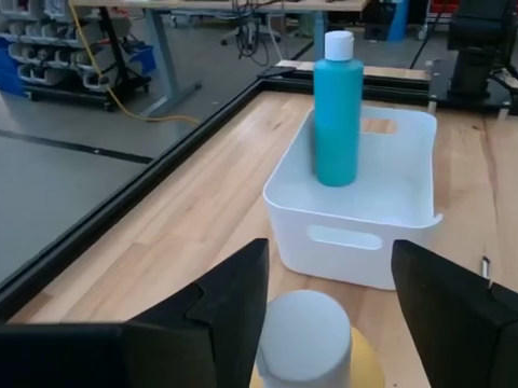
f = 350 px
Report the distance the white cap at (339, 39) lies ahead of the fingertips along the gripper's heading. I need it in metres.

roughly 0.261 m

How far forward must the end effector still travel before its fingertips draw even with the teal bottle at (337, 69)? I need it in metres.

roughly 0.255 m

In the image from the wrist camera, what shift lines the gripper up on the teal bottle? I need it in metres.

right by 0.023 m, up by 0.057 m

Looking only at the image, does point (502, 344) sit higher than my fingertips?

no

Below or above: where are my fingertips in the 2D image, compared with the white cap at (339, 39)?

below

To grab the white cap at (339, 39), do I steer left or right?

right

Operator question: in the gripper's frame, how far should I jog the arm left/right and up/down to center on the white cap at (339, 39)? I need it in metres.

right by 0.025 m, up by 0.083 m

